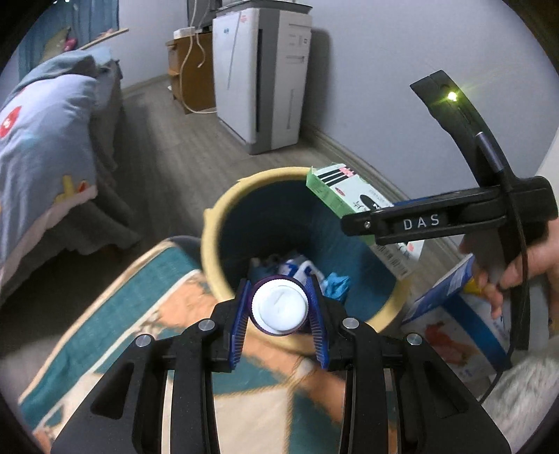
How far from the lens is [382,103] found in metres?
0.528

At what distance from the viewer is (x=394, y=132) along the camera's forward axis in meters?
0.547

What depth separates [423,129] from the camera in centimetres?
45.7

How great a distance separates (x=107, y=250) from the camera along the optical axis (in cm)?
43.2

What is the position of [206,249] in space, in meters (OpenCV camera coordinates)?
(-0.080, 0.020, 0.226)

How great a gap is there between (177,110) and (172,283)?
1377mm

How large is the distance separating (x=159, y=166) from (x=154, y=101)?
1.130 meters

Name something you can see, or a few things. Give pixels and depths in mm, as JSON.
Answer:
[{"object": "patterned rug", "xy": [140, 300], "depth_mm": 209}, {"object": "green-edged medicine box", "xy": [335, 192], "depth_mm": 180}, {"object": "white boxy appliance", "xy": [262, 77], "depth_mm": 572}, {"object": "trash bin", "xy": [210, 244], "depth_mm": 231}, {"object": "small purple bottle", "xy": [280, 307], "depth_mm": 92}, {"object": "brown cabinet", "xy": [196, 66], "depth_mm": 863}]

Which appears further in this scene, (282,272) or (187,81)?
(187,81)

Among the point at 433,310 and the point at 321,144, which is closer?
the point at 433,310

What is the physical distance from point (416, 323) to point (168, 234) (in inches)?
26.47

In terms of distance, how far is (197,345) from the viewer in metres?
0.062

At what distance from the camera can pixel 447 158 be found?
433 mm

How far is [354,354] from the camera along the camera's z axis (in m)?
0.060

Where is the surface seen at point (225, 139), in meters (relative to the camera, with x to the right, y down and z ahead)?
(-0.243, -0.412, 0.887)

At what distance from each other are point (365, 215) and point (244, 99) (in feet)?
2.276

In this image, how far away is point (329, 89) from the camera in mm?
662

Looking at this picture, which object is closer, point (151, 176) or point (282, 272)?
point (282, 272)
